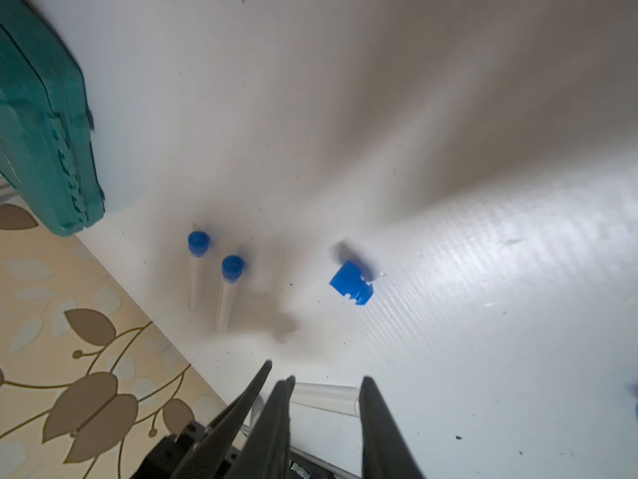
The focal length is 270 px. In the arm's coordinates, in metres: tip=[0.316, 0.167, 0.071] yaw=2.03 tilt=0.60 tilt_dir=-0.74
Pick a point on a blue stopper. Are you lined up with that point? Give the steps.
Blue stopper: at (348, 283)
Where the gripper would land if lowered vertically: (391, 274)
Error right in the image: about -0.017 m
Error up in the image: about -0.002 m
Image right, in the arm's axes = (cos(yaw), sin(yaw)) = (cos(2.03), sin(2.03)) = (-0.443, 0.896)
Image up, in the arm's axes = (-sin(yaw), cos(yaw)) = (-0.896, -0.443)
Move = error right * image right + error up * image up = -0.017 * (-0.443, 0.896) + (-0.002) * (-0.896, -0.443) = (0.009, -0.014) m
Goal = tip + move = (0.316, 0.167) + (0.009, -0.014) = (0.325, 0.153) m
Length of the move = sqrt(0.009^2 + (-0.014)^2) = 0.017 m
Lined up (within 0.02 m)? 0.017 < 0.02, so yes
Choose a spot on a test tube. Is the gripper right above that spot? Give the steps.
Test tube: at (198, 240)
Where the gripper would land if lowered vertically: (391, 274)
Error right in the image: about -0.152 m
Error up in the image: about -0.039 m, ignoring height (the point only appears above the landing spot because of the viewpoint)
Image right, in the arm's axes = (cos(yaw), sin(yaw)) = (cos(2.03), sin(2.03)) = (-0.443, 0.896)
Image up, in the arm's axes = (-sin(yaw), cos(yaw)) = (-0.896, -0.443)
Move = error right * image right + error up * image up = -0.152 * (-0.443, 0.896) + (-0.039) * (-0.896, -0.443) = (0.102, -0.119) m
Goal = tip + move = (0.316, 0.167) + (0.102, -0.119) = (0.418, 0.048) m
Length of the move = sqrt(0.102^2 + (-0.119)^2) = 0.157 m
Lined up (within 0.02 m)? 0.157 >= 0.02, so no
